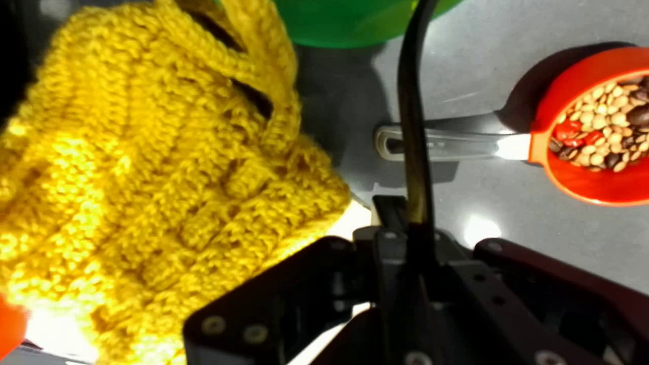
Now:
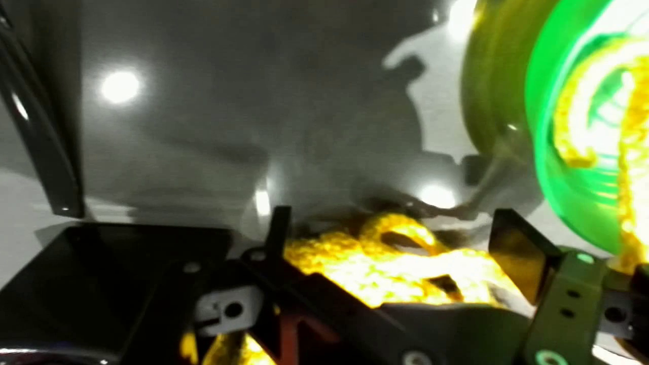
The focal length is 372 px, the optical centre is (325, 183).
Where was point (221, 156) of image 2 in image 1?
out of view
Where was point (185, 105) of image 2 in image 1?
out of view
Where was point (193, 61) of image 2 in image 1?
out of view
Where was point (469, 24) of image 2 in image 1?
out of view
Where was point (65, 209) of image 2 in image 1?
out of view
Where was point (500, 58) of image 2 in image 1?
out of view
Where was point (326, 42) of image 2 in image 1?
out of view
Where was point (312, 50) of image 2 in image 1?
out of view
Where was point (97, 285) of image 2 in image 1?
out of view
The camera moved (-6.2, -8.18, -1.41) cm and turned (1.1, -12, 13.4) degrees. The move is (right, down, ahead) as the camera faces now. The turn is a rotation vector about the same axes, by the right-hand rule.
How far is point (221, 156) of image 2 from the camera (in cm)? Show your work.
Same point in image 1: out of view, so can't triangulate
Depth by eye ≈ 18.3 cm
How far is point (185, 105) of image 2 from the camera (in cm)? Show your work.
Same point in image 1: out of view, so can't triangulate
Depth by eye ≈ 16.9 cm
